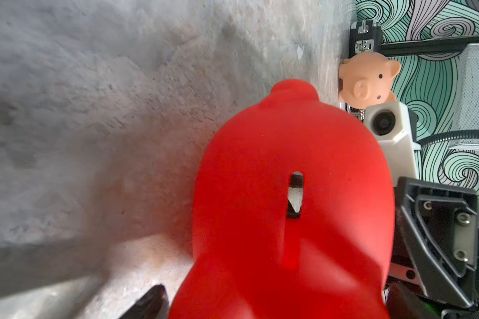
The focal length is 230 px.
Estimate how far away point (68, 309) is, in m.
0.082
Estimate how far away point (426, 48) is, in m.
0.748
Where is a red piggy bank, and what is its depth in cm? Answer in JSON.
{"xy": [282, 286], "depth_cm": 7.6}
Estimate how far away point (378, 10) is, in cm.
65.9
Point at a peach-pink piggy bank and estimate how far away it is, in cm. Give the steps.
Pixel: (367, 72)
Edge pixels: (342, 80), (393, 80)
Span in the image = 393 - 342 = 51 px
Real span: about 9.5 cm
Depth = focal length * real span / span in the image = 230 * 9.5 / 51 = 42.8 cm
